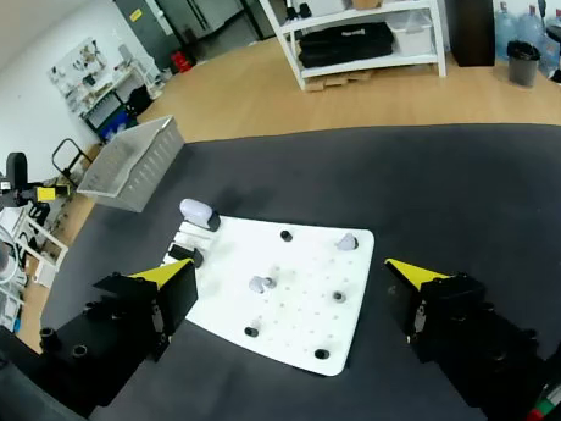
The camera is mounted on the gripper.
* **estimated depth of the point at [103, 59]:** 303 cm
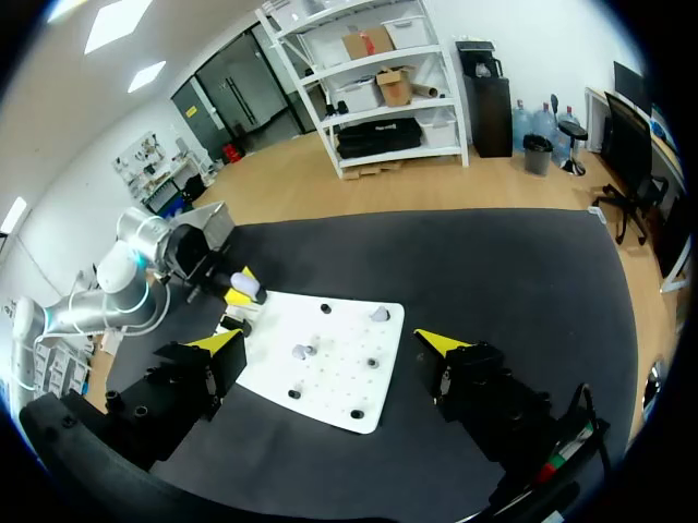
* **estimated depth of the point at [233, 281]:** 33 cm
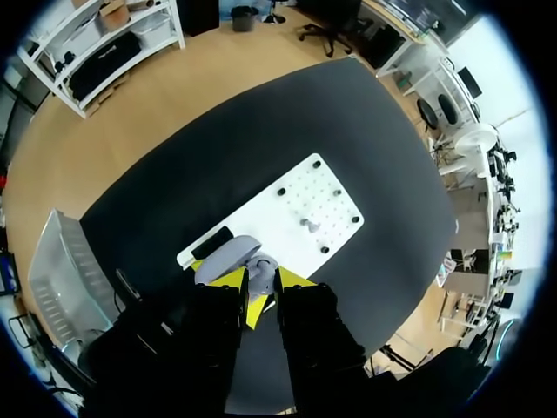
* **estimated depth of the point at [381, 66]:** 133 cm
